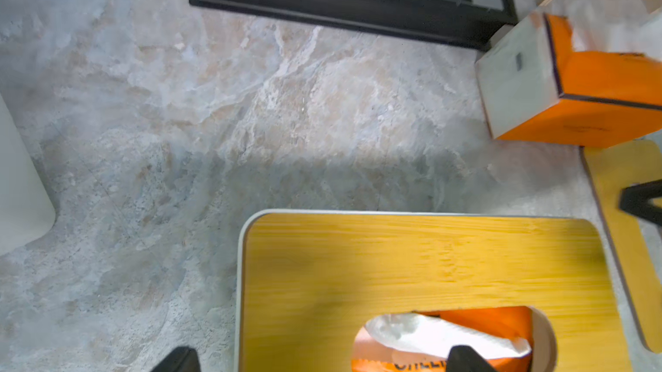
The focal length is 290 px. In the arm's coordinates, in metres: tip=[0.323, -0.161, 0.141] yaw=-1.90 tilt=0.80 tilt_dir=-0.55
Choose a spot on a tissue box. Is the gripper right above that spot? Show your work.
Tissue box: at (560, 96)
Going straight down, the gripper lands at: (300, 339)
Gap right in the image ≈ 0.207 m
Gap up in the image ≈ 0.162 m
Image right, in the arm's axes = (cos(yaw), sin(yaw)) = (cos(-1.90), sin(-1.90)) = (-0.323, -0.946)
Image up, in the arm's axes = (-sin(yaw), cos(yaw)) = (0.946, -0.323)
Move = gap right · image right + gap up · image up = 0.207 · (-0.323, -0.946) + 0.162 · (0.946, -0.323) = (0.086, -0.248) m
Target = tip + move = (0.323, -0.161) + (0.086, -0.248) = (0.409, -0.409) m
Length of the move = √(0.086² + (-0.248)²) = 0.262 m
Lined up (within 0.02 m)? 0.262 ≥ 0.02, so no
